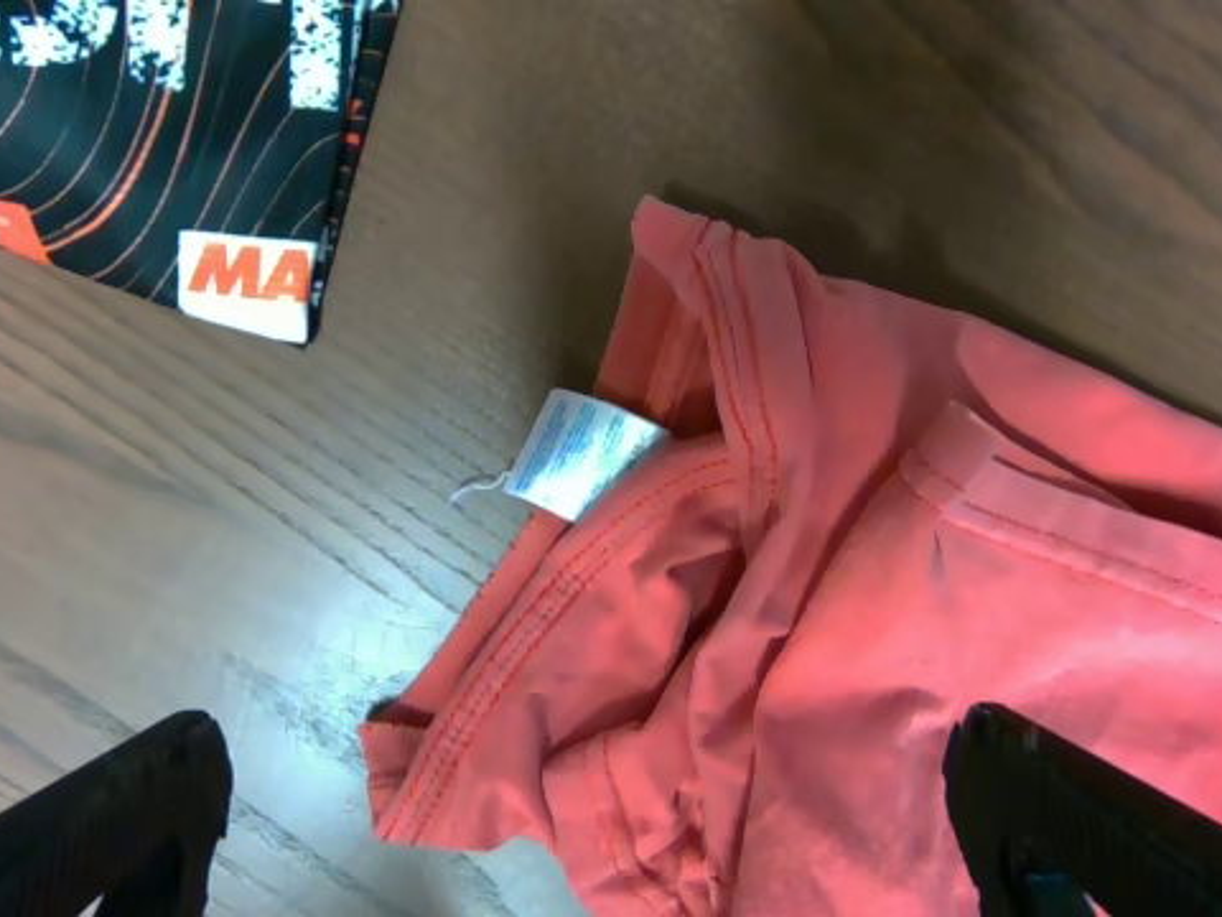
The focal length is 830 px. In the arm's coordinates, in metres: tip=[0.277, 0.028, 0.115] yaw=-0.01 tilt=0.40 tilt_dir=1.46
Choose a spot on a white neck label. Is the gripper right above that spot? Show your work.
White neck label: pixel (584, 457)
Where the gripper would land: (566, 563)
Gap right in the picture ≈ 0.005 m
Gap up in the picture ≈ 0.028 m
Picture right, in the arm's axes = (cos(yaw), sin(yaw)) = (cos(-0.01), sin(-0.01)) = (1.000, -0.010)
Picture up, in the arm's axes = (-sin(yaw), cos(yaw)) = (0.010, 1.000)
Move = gap right × picture right + gap up × picture up = 0.005 × (1.000, -0.010) + 0.028 × (0.010, 1.000) = (0.005, 0.028) m
New position = tip + move = (0.277, 0.028) + (0.005, 0.028) = (0.282, 0.056) m
Length of the move = √(0.005² + 0.028²) = 0.028 m
Lined up (within 0.02 m)? 0.028 ≥ 0.02, so no
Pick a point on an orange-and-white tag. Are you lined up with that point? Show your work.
Orange-and-white tag: pixel (253, 276)
Where the gripper would land: (566, 563)
Gap right in the picture ≈ -0.078 m
Gap up in the picture ≈ 0.071 m
Picture right, in the arm's axes = (cos(yaw), sin(yaw)) = (cos(-0.01), sin(-0.01)) = (1.000, -0.010)
Picture up, in the arm's axes = (-sin(yaw), cos(yaw)) = (0.010, 1.000)
Move = gap right × picture right + gap up × picture up = -0.078 × (1.000, -0.010) + 0.071 × (0.010, 1.000) = (-0.077, 0.072) m
New position = tip + move = (0.277, 0.028) + (-0.077, 0.072) = (0.200, 0.100) m
Length of the move = √((-0.077)² + 0.072²) = 0.105 m
Lined up (within 0.02 m)? 0.105 ≥ 0.02, so no
